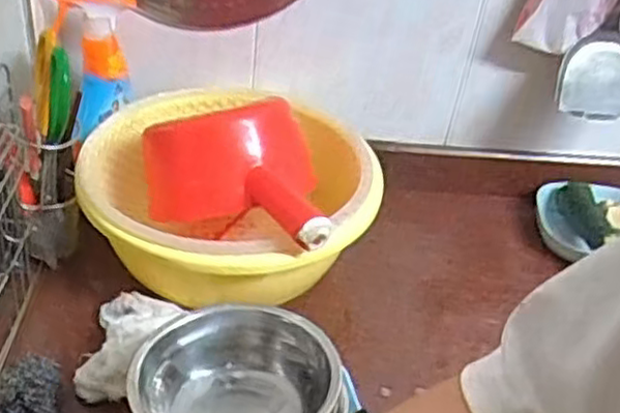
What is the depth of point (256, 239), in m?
0.761
